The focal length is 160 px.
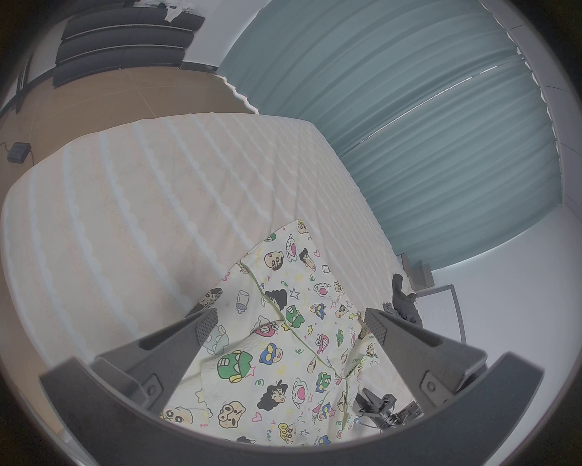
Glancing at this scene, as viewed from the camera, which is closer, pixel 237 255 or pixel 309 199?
pixel 237 255

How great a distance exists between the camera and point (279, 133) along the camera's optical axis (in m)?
0.575

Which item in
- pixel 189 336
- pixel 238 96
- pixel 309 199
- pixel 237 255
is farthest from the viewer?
pixel 238 96

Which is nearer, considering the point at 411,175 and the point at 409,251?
the point at 411,175

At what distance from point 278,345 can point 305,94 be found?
167.0 centimetres

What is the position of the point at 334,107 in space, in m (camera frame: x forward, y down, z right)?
(1.073, -1.049, 0.368)

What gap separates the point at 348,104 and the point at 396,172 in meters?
0.698

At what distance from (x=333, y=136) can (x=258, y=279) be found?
4.549 ft

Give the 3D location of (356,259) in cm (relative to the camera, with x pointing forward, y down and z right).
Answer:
(61.4, 11.1, 27.4)

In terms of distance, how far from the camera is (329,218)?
57.0 cm

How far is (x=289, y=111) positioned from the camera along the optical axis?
1251 millimetres

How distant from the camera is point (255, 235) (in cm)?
31.3

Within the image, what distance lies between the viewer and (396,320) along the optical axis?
0.203 feet

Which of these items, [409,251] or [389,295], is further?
[409,251]

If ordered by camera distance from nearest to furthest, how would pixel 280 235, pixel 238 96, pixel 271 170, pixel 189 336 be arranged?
pixel 189 336
pixel 280 235
pixel 271 170
pixel 238 96

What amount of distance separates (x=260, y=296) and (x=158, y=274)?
168 mm

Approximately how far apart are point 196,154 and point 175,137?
2.69 inches

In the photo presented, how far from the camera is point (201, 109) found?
92.3 centimetres

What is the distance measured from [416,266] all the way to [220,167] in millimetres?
2183

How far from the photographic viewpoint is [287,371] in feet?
0.773

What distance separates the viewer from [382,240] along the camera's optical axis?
1.046 meters

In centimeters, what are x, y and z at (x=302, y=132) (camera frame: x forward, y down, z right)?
(77.5, -55.5, 7.0)

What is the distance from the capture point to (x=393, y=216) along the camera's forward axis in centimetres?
137.2
